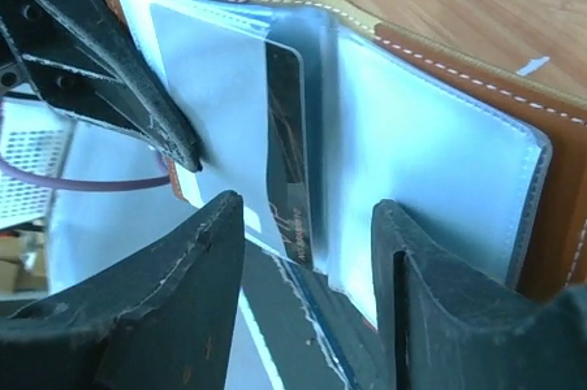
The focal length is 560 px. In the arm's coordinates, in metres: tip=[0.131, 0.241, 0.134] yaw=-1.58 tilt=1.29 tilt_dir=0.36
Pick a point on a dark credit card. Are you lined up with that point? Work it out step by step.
Dark credit card: at (286, 154)
Where the gripper would land if lowered straight down: (337, 207)
Offset right in the image ≈ -0.005 m
Offset up in the image ≈ 0.014 m
Image right, in the arm's axes = (cos(yaw), sin(yaw)) = (cos(-1.58), sin(-1.58)) = (-0.009, -1.000)
Image up, in the arm's axes = (-sin(yaw), cos(yaw)) = (1.000, -0.009)
Move = offset right * image right + offset up * image up = -0.005 * (-0.009, -1.000) + 0.014 * (1.000, -0.009) = (0.014, 0.005) m
New position = tip + move = (0.131, 0.241) + (0.014, 0.005) = (0.145, 0.246) m
Length of the move = sqrt(0.014^2 + 0.005^2) = 0.015 m
Lined up (within 0.02 m)? 0.015 < 0.02, so yes
